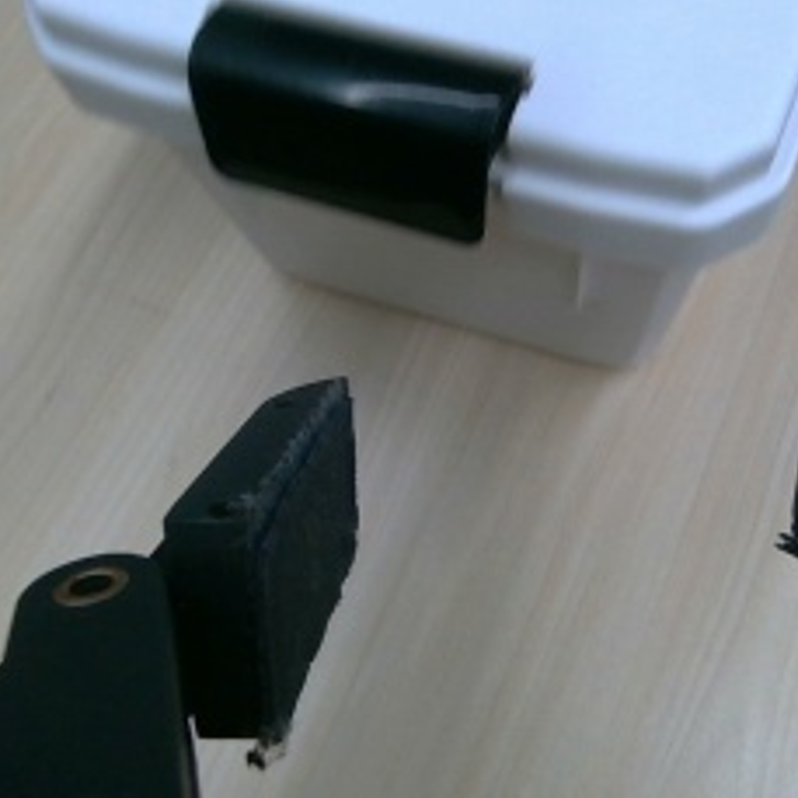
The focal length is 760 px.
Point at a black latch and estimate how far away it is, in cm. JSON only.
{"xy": [357, 120], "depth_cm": 15.1}
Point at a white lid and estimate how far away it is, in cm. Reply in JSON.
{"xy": [674, 50], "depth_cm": 14.8}
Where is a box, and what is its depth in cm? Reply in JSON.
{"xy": [489, 137], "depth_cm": 14.6}
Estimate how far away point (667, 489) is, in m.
0.27
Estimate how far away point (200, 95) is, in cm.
15.5
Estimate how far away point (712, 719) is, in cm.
24.6
